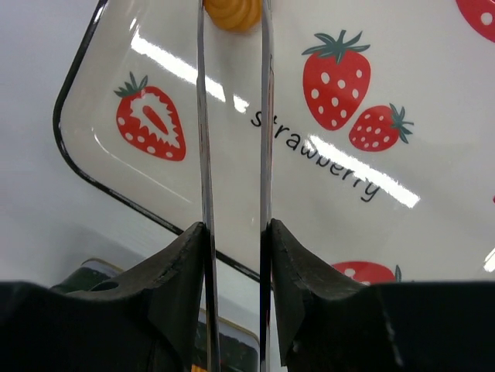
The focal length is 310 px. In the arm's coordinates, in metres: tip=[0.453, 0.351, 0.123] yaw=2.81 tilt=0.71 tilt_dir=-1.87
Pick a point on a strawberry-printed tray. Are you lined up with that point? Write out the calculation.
Strawberry-printed tray: pixel (384, 149)
Going straight down, the gripper lands at: (246, 195)
Gap right in the image ≈ 0.100 m
Gap up in the image ≈ 0.033 m
Image right, in the arm's axes = (cos(yaw), sin(yaw)) = (cos(2.81), sin(2.81)) = (-0.946, 0.326)
Image up, in the arm's axes = (-sin(yaw), cos(yaw)) = (-0.326, -0.946)
Move = gap right · image right + gap up · image up = 0.100 · (-0.946, 0.326) + 0.033 · (-0.326, -0.946) = (-0.105, 0.001) m
New position = tip + move = (0.453, 0.351) + (-0.105, 0.001) = (0.348, 0.352) m
Distance to move = √((-0.105)² + 0.001²) = 0.105 m
Lined up (within 0.02 m)? 0.105 ≥ 0.02, so no
